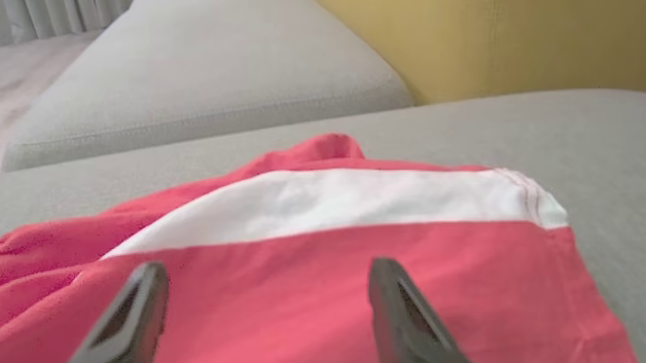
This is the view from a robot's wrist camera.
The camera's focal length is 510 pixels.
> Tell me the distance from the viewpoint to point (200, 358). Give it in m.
about 0.168 meters
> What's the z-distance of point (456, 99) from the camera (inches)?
about 26.7 inches
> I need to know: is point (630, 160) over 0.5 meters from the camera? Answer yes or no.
no
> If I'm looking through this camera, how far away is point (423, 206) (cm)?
about 21.4 centimeters
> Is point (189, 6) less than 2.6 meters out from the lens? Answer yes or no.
yes
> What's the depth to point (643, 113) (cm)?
about 43.4 centimeters
